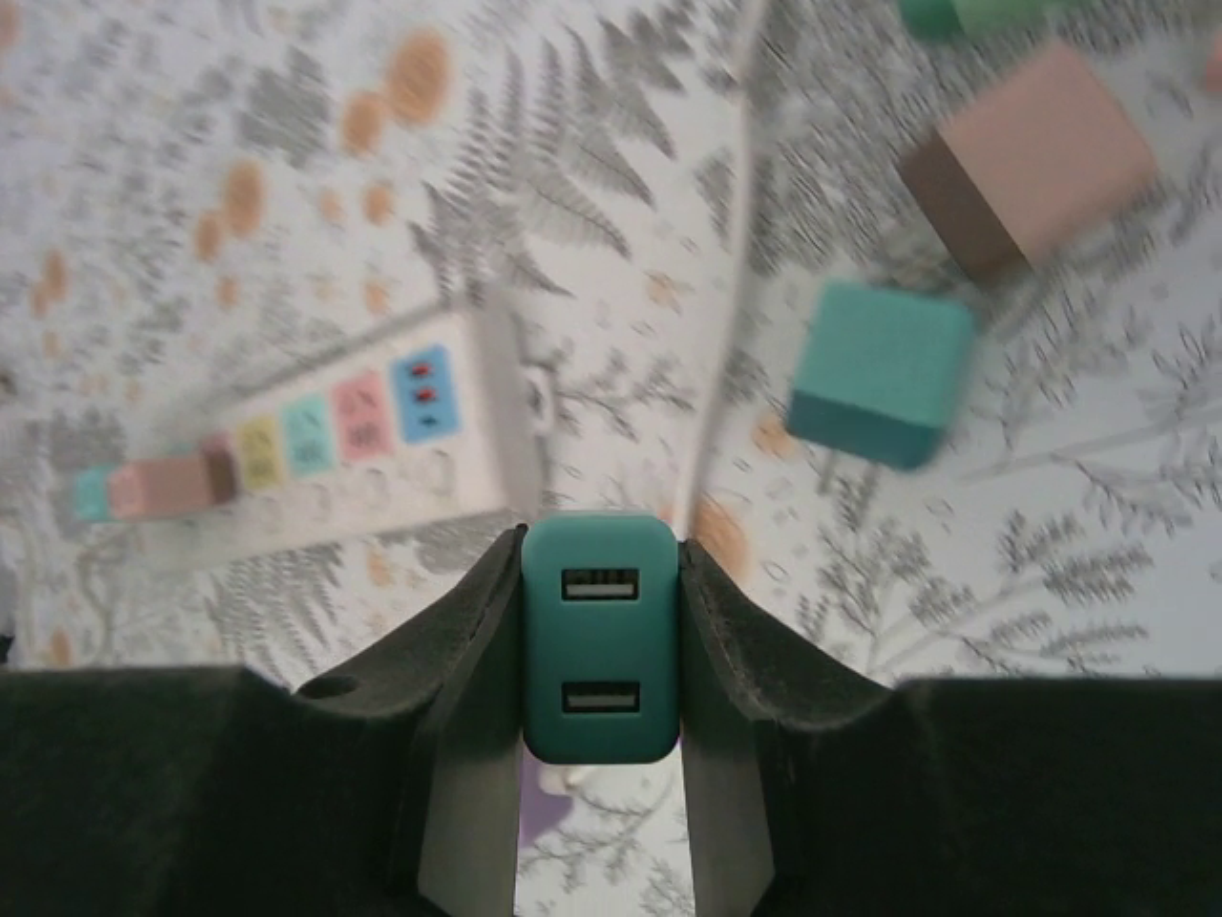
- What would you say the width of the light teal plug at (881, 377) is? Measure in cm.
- 4.2 centimetres
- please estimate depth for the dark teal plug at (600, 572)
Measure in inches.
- 4.7 inches
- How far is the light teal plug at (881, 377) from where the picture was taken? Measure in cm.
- 19.9 centimetres
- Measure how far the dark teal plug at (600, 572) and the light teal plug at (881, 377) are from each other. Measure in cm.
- 11.4 centimetres
